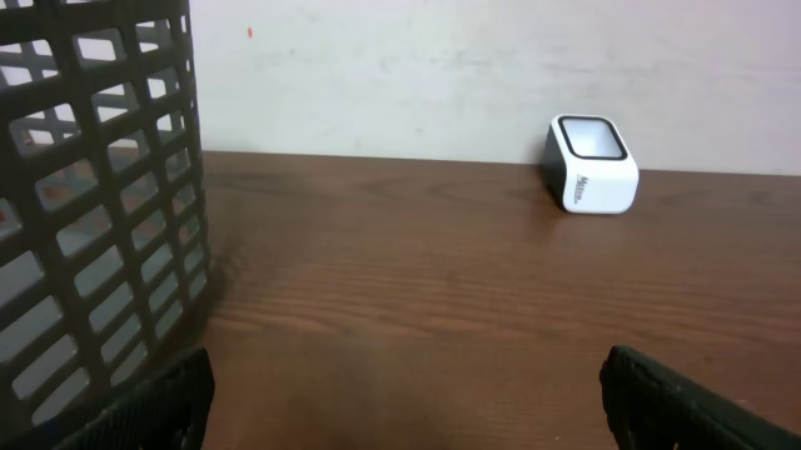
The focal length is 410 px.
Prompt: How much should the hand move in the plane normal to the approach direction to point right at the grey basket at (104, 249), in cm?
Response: left: 14 centimeters / down: 2 centimeters

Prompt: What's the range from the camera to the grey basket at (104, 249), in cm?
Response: approximately 19 centimeters

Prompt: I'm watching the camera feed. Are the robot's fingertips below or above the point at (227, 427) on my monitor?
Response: above

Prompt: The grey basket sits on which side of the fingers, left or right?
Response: left

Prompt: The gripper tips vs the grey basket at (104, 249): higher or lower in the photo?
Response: lower

